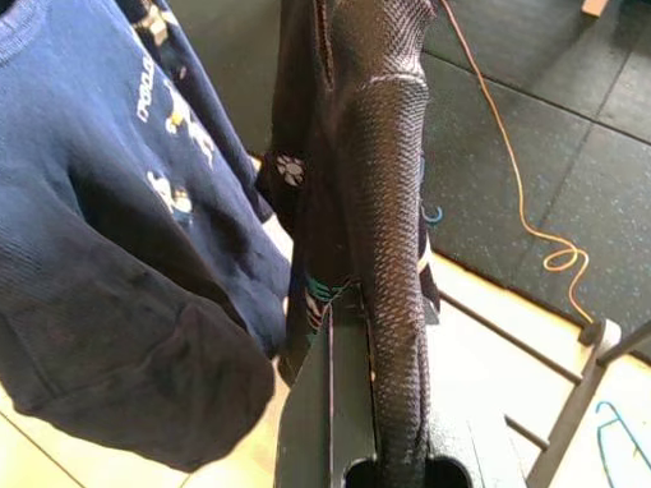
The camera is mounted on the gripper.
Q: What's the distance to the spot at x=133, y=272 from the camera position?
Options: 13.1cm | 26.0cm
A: 26.0cm
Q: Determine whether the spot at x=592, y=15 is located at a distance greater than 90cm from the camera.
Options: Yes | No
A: Yes
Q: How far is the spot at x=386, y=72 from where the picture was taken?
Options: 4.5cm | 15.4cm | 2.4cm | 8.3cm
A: 8.3cm
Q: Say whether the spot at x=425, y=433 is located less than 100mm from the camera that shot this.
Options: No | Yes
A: Yes
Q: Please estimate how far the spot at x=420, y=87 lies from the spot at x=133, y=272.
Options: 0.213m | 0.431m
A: 0.213m
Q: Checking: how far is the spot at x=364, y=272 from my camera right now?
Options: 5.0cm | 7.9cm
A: 7.9cm
